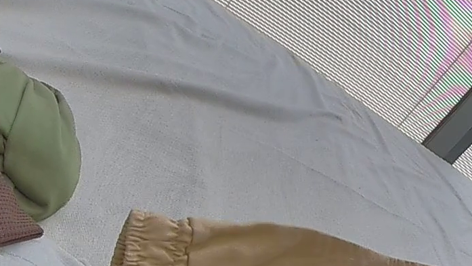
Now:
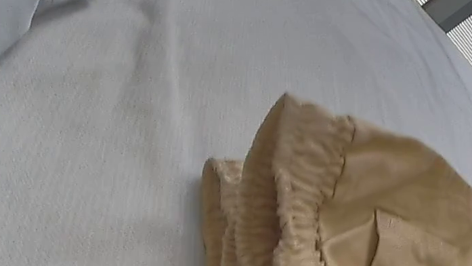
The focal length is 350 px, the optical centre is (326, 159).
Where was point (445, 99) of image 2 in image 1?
[468, 253]
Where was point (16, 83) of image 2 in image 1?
out of view
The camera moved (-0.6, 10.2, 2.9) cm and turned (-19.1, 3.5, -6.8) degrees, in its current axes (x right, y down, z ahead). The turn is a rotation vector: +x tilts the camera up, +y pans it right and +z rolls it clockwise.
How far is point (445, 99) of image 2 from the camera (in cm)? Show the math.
Same point in image 1: (468, 253)
Lens distortion: too large to triangulate
Estimated depth ~ 63.0 cm
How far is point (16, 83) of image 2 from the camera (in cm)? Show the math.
Same point in image 1: out of view, so can't triangulate
Estimated depth ~ 11.2 cm
